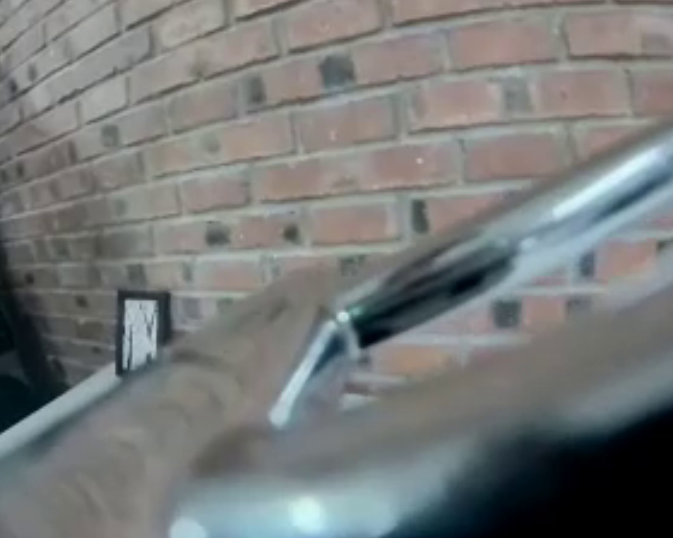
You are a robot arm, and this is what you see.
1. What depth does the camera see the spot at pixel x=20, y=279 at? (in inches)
About 25.0 inches
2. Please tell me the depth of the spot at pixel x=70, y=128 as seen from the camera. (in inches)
About 18.9 inches
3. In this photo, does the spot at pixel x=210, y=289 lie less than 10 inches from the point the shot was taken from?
No
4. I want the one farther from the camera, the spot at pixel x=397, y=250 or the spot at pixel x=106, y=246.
The spot at pixel x=106, y=246
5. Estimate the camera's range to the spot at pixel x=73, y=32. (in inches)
About 16.7 inches
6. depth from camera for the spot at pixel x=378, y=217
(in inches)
About 16.7 inches
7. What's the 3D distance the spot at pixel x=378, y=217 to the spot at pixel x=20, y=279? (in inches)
About 31.6 inches
